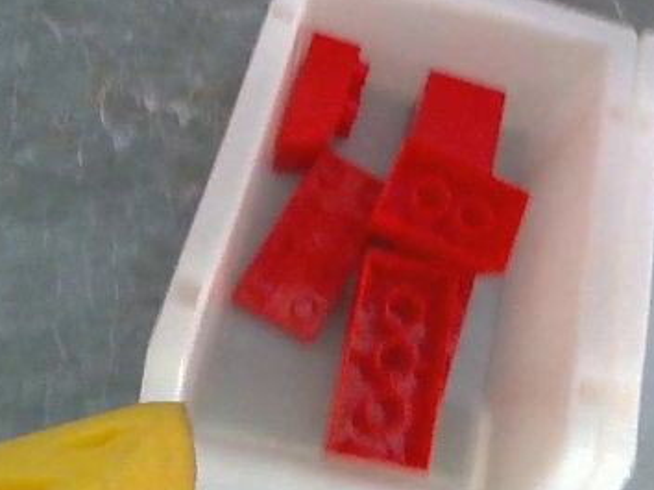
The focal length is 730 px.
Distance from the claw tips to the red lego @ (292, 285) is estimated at 16.1 cm.
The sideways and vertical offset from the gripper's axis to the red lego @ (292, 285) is 4.7 cm to the left and 7.2 cm down.
